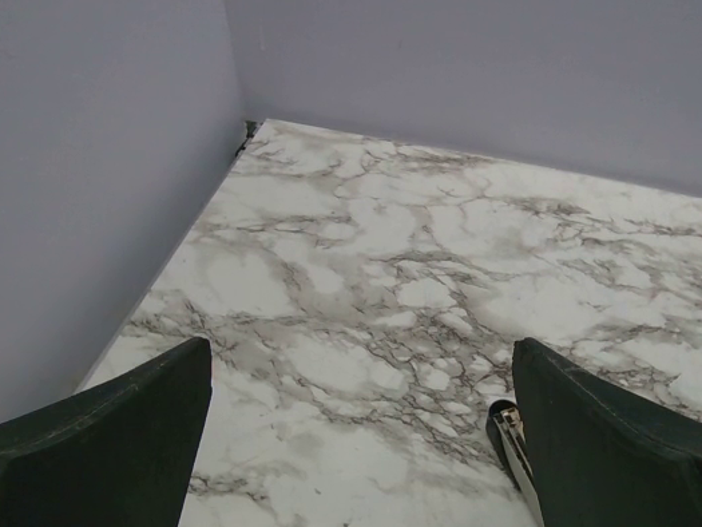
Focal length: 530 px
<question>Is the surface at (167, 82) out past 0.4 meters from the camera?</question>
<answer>Yes.</answer>
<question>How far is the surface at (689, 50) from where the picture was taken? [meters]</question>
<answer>0.539 meters.</answer>
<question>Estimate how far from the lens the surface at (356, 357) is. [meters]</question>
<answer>0.474 meters.</answer>
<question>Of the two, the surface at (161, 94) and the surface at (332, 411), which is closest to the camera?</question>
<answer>The surface at (332, 411).</answer>
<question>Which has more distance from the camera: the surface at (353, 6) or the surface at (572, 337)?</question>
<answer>The surface at (353, 6).</answer>
